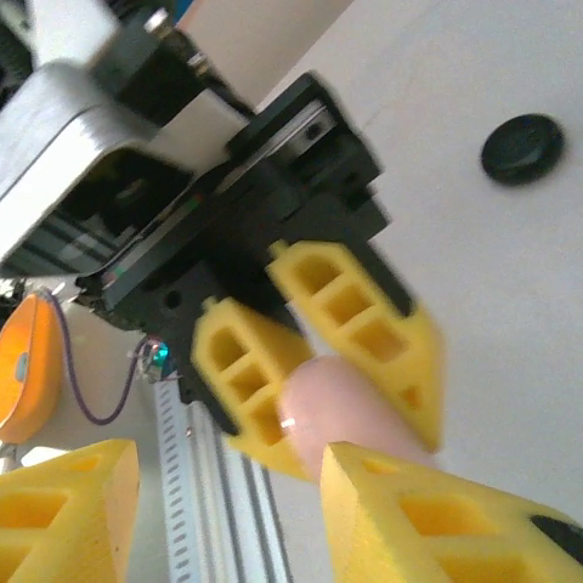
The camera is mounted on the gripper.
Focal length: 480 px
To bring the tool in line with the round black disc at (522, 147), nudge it right.
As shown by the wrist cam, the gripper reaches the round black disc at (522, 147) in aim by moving up.
